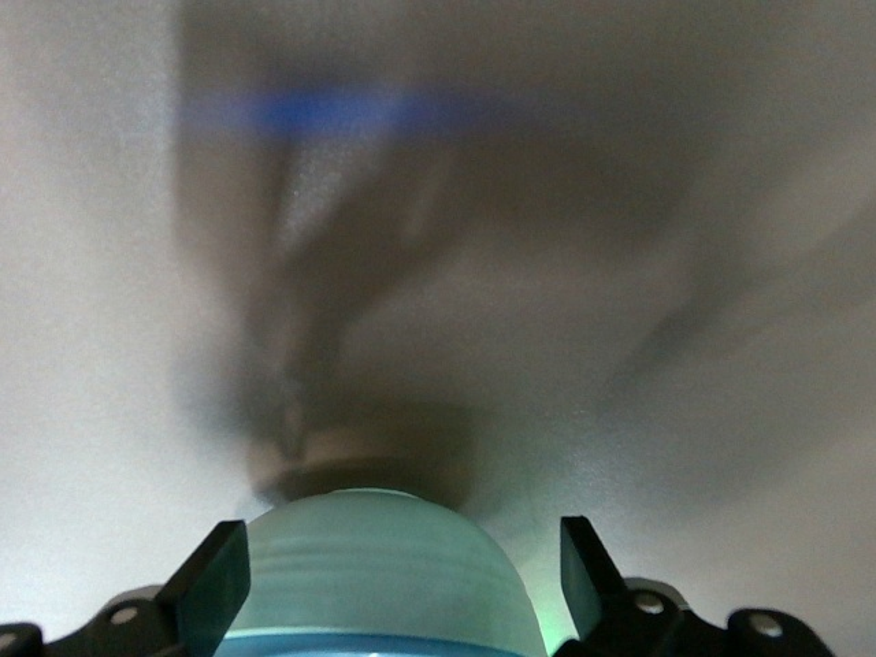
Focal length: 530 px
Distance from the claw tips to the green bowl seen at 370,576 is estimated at 2.0 centimetres.
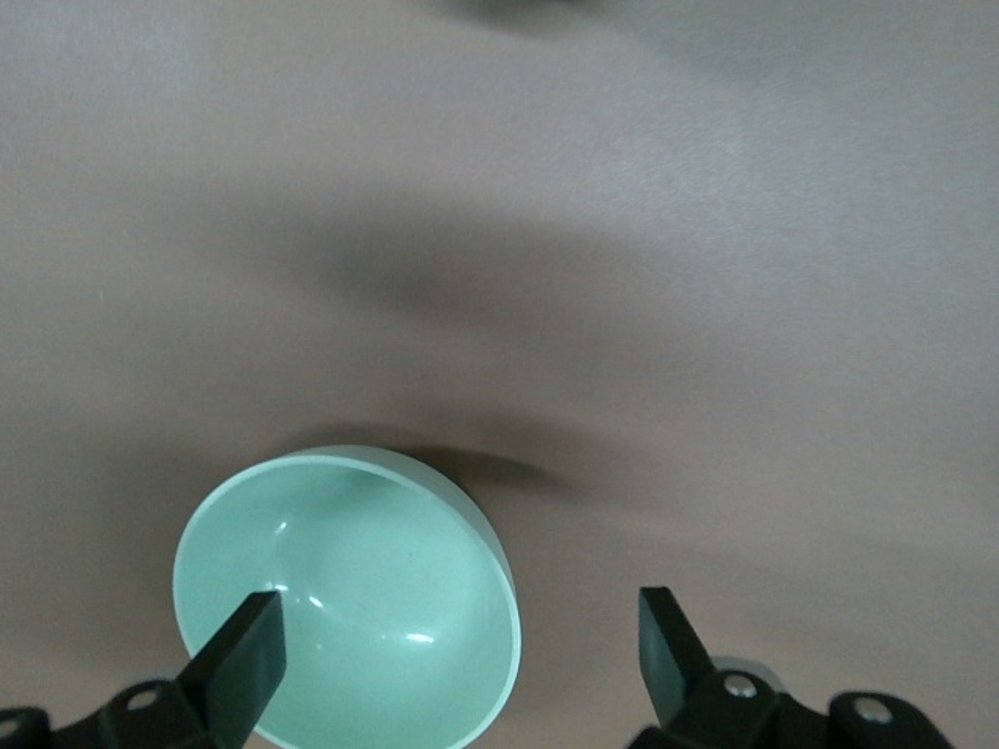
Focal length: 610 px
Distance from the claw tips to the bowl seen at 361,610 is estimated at 13.5 centimetres.
